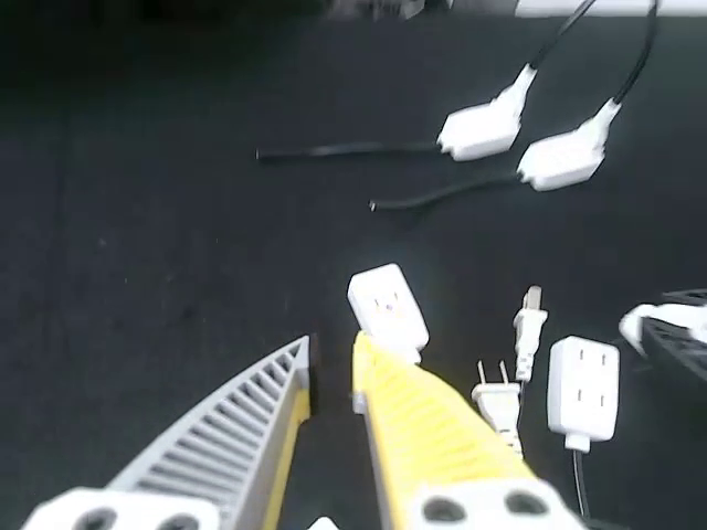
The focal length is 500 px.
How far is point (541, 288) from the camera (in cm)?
29.0
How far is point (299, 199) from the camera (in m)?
0.301
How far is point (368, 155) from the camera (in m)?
0.321
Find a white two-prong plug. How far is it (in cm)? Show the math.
Location: (497, 400)
Edges: (480, 409), (520, 408)
Size in pixels = sqrt((520 - 480)^2 + (409 - 408)^2) = 40 px
Real size ≈ 2.0 cm
Distance = focal length * real size / size in pixels = 500 * 2.0 / 40 = 25.0 cm
